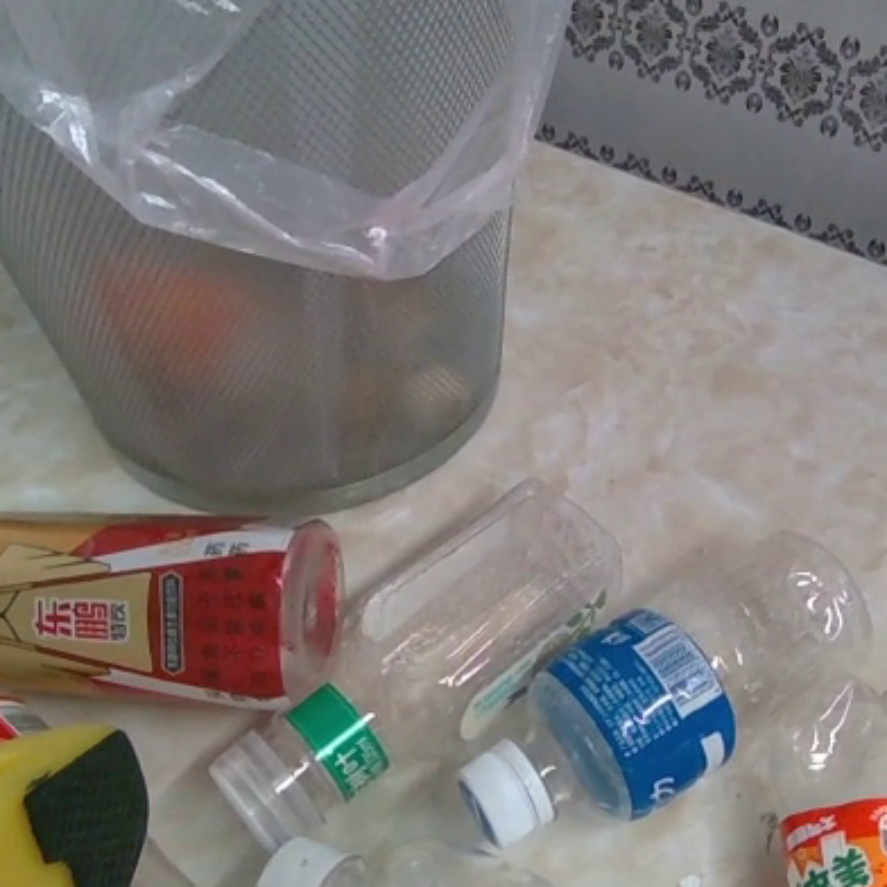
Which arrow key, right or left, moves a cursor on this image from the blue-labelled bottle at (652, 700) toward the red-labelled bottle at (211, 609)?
Left
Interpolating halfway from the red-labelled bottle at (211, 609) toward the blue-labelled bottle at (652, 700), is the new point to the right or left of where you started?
Right
